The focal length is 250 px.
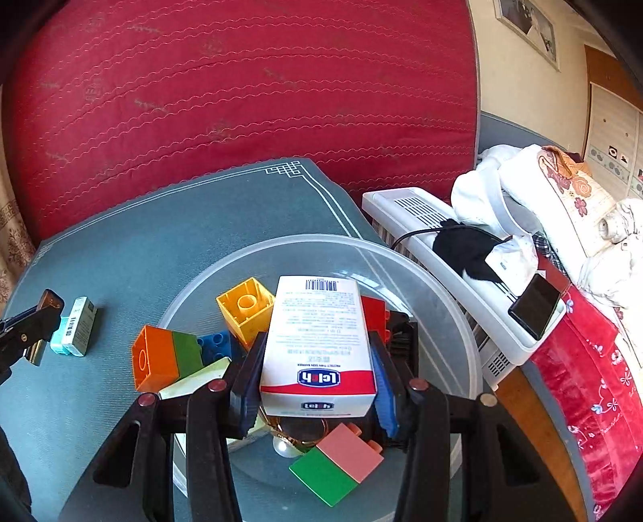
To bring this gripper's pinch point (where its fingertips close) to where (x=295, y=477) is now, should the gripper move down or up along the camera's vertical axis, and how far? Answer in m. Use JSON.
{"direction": "down", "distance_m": 0.088}

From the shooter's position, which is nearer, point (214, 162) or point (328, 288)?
point (328, 288)

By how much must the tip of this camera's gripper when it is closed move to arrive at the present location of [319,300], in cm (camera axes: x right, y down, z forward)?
(0.0, -2.3, 0.1)

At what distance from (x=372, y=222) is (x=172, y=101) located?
63.4 centimetres

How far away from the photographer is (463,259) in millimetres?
390

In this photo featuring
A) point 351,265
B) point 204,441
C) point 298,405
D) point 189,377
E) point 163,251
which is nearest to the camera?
point 204,441

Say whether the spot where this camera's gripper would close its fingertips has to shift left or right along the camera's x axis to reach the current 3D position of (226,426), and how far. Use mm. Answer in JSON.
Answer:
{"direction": "left", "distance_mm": 30}

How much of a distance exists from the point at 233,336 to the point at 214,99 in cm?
54.4

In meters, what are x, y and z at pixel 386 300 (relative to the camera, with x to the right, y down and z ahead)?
(0.056, 0.022, 0.198)

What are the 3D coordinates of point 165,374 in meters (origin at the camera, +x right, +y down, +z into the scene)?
(-0.083, 0.055, 0.108)

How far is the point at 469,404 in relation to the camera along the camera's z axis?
67mm

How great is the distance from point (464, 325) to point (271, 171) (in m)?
0.431

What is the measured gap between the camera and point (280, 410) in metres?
0.094

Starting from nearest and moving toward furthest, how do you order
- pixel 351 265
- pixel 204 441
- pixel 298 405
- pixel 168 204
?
pixel 204 441 → pixel 298 405 → pixel 351 265 → pixel 168 204

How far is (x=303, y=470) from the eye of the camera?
0.312 feet

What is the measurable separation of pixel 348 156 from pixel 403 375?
0.650 m

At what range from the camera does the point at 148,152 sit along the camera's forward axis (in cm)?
42.8

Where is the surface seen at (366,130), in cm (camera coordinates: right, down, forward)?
(13.5, -39.8, 59.5)

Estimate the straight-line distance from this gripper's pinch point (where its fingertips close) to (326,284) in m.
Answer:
0.033

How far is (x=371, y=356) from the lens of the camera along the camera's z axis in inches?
4.02

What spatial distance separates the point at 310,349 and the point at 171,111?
0.601 metres

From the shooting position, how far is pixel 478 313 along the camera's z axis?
0.336 meters

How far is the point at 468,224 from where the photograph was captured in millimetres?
468

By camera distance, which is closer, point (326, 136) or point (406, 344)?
point (406, 344)

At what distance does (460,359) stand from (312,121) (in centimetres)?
60.4

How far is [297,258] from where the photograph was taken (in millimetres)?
214

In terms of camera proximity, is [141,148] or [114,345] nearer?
[114,345]
